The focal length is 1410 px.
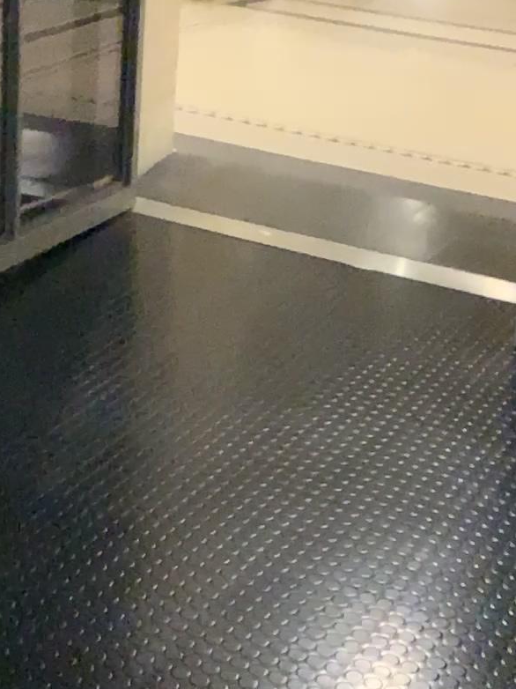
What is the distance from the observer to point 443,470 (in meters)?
3.00

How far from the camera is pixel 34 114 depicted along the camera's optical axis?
372 cm

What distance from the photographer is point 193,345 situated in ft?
11.4

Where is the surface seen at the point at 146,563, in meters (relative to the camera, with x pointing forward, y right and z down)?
(2.63, -0.20, 0.40)

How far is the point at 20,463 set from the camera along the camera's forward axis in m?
2.91

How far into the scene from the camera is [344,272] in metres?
3.99

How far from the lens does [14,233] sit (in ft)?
12.3

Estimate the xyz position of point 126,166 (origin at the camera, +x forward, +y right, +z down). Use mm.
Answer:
(4336, -407, -550)

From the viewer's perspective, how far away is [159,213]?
438cm

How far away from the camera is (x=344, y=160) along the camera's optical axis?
4898 mm

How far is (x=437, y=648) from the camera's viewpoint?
96.0 inches
